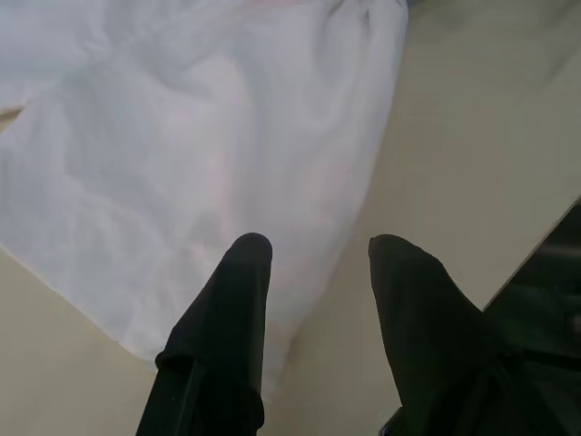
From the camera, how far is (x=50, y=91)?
26.5cm

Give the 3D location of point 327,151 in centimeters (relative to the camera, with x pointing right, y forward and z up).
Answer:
(2.5, 24.9, 4.8)

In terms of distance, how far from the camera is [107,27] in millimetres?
295

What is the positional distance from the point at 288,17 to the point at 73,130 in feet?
0.607

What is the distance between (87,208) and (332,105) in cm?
18.2

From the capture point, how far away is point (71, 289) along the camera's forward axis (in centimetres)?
21.2

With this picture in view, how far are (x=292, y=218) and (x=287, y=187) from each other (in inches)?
0.88

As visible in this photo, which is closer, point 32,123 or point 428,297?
point 428,297

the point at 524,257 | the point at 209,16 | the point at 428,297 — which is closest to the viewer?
the point at 428,297

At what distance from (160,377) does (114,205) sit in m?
0.192

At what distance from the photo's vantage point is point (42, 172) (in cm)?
24.0

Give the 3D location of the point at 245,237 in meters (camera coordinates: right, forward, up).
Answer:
(-0.013, 0.100, -0.005)

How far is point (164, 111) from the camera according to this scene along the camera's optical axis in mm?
259

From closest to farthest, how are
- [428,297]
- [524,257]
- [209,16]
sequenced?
[428,297], [524,257], [209,16]

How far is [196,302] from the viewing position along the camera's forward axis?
6.8 cm

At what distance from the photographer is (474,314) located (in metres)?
0.065

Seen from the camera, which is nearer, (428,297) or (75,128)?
(428,297)

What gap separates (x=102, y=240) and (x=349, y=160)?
170mm

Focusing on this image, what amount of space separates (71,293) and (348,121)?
0.212 meters

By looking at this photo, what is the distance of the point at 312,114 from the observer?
0.845 feet

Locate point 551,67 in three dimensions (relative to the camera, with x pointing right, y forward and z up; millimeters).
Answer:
(211, 284, 123)

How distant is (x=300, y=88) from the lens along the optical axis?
0.263 meters
